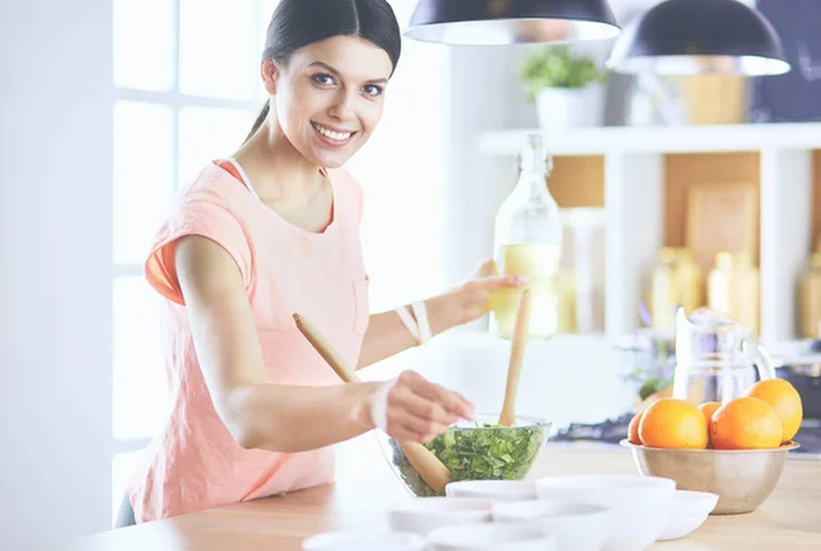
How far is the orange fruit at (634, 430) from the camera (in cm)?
228.6
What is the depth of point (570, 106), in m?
4.99
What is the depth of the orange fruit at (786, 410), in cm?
230.1
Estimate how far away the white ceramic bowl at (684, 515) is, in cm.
206.1
